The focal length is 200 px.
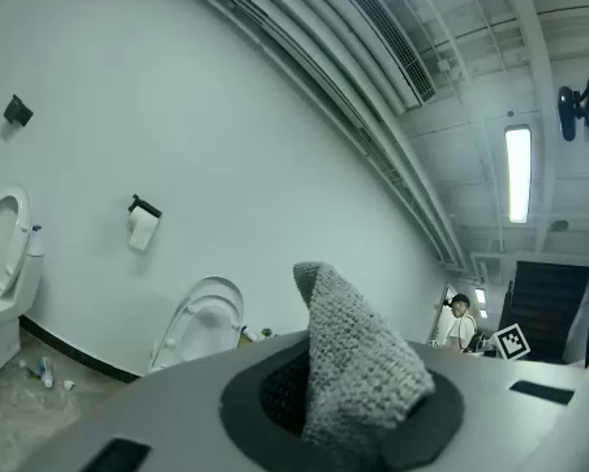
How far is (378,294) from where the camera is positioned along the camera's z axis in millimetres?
2102

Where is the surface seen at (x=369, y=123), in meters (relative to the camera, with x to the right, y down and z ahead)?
(0.596, -0.950, 1.413)

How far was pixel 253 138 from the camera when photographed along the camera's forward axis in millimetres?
1325

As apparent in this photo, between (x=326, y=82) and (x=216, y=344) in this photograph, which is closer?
(x=216, y=344)

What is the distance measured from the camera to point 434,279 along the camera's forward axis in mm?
2975

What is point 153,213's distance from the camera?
990 millimetres

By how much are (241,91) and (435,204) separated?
2142 mm

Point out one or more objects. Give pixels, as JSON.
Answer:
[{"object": "cloth", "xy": [352, 359]}]

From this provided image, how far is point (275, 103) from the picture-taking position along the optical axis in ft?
4.518

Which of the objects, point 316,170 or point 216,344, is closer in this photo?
point 216,344

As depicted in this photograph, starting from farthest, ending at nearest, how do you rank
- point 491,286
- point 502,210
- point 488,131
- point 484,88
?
1. point 491,286
2. point 502,210
3. point 488,131
4. point 484,88

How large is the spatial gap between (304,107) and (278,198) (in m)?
0.840

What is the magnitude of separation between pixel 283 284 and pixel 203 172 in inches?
37.97

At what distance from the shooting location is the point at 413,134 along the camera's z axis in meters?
1.612

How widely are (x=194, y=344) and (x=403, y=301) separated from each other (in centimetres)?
256.0

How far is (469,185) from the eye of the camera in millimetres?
1656

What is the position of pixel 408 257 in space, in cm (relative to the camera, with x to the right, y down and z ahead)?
(157.3, 30.9, 242.1)

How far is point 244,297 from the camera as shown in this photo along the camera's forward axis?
4.446 feet
